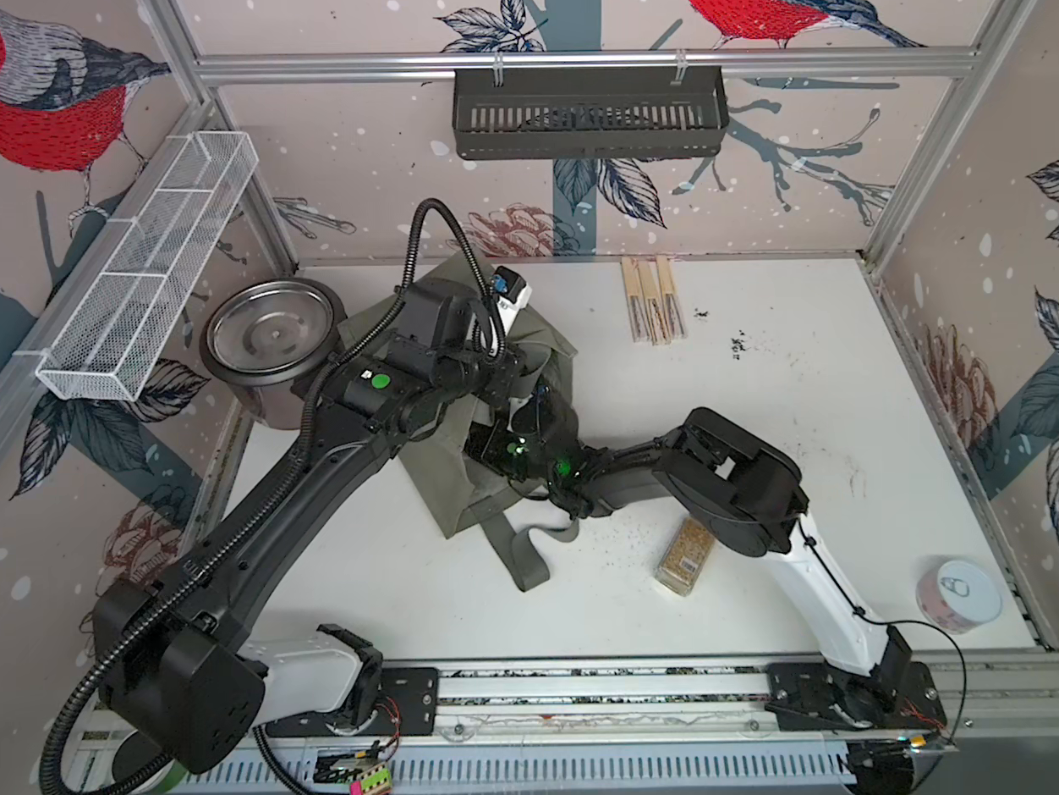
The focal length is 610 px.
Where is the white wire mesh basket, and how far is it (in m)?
(171, 230), 0.845 m
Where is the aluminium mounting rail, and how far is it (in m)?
(990, 698), 0.763 m
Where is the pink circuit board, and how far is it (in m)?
(368, 781), 0.679 m
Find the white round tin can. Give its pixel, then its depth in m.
(952, 596), 0.774 m
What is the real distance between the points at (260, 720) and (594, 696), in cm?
41.5
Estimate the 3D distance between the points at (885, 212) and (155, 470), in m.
1.32
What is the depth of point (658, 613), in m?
0.83
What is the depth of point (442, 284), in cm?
60.4
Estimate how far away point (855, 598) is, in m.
0.63
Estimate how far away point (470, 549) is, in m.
0.88
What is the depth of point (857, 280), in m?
1.20
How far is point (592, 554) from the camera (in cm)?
86.8
